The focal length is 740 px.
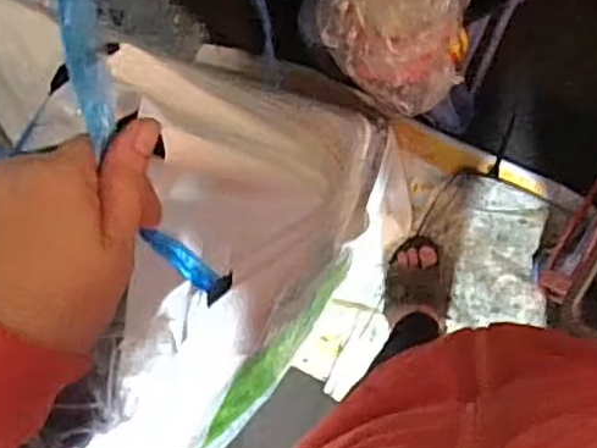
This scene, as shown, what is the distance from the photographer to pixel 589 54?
112.1 cm

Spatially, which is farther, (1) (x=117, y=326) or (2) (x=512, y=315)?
(2) (x=512, y=315)

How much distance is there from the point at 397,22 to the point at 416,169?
50.7cm

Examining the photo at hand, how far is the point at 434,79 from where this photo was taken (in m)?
0.752

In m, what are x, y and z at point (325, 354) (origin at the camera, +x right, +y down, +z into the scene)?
(0.047, 0.221, 1.263)

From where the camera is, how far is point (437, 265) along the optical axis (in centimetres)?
120.8

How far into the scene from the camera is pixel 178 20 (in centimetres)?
122.0

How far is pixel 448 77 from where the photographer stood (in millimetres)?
746

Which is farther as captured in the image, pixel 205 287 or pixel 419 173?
pixel 419 173

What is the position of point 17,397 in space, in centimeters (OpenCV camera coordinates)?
(-9.3, 5.8, 26.2)

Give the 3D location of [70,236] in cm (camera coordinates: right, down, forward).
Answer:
(-7.8, 0.4, 26.4)

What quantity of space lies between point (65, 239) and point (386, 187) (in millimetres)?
974

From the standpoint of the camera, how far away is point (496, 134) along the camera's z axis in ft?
3.947

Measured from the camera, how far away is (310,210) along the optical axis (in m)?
0.424

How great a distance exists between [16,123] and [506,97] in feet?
3.076

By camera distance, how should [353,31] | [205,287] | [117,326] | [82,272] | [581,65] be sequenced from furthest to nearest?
1. [581,65]
2. [353,31]
3. [205,287]
4. [117,326]
5. [82,272]

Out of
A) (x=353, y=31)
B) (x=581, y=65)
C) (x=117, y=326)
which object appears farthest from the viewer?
(x=581, y=65)

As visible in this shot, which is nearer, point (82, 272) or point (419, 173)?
point (82, 272)

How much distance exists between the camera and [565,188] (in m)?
1.156

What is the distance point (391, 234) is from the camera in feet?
3.974

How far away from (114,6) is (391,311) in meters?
0.658

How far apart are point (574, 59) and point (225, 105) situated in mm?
884

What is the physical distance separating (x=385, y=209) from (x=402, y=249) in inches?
2.87
